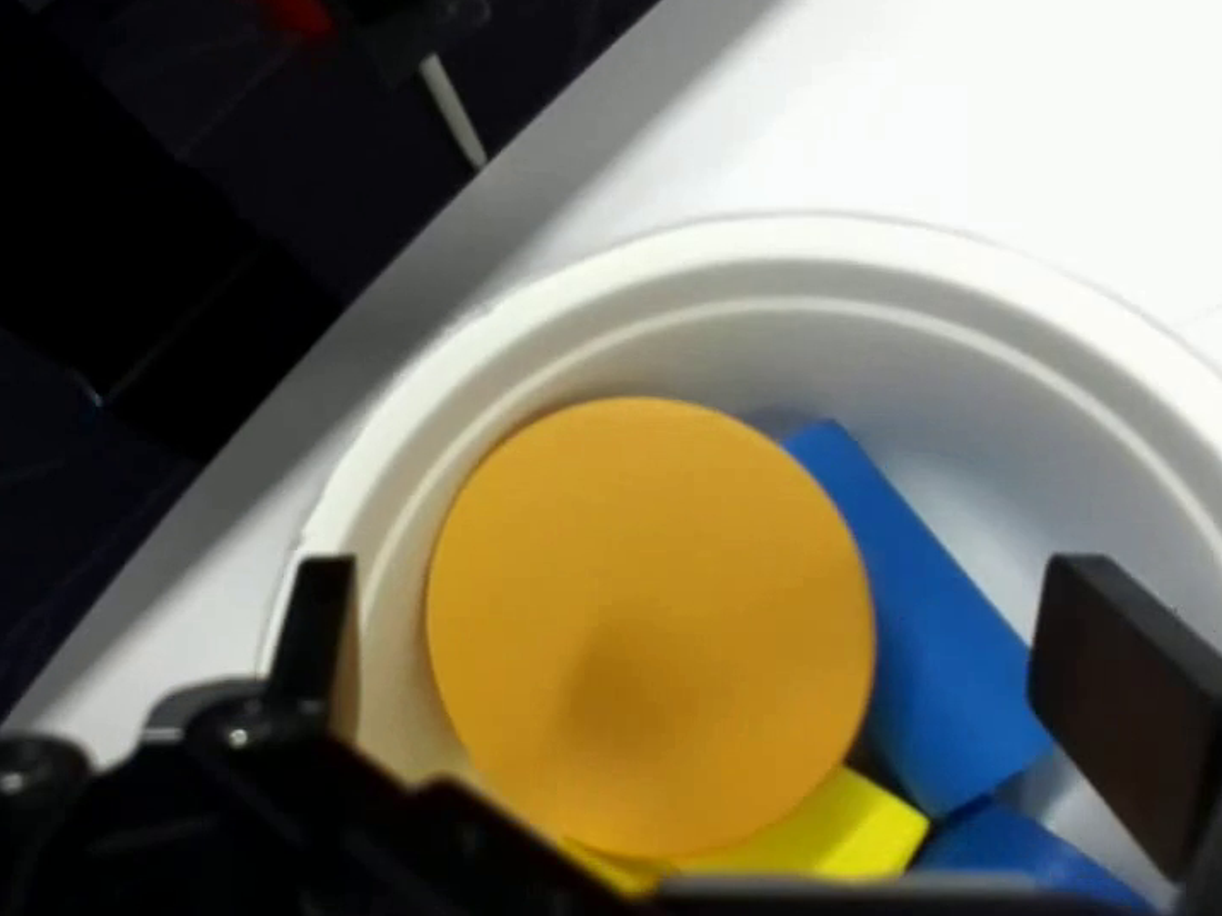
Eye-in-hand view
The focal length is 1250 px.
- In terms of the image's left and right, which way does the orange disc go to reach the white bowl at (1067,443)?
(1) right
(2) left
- (1)
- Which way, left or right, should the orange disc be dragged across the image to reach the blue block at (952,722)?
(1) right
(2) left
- (1)
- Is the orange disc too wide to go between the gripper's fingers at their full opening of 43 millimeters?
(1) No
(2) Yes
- (2)
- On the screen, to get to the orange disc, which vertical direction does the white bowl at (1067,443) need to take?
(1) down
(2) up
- (1)
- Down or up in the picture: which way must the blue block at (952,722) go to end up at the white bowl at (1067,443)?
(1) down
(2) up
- (2)
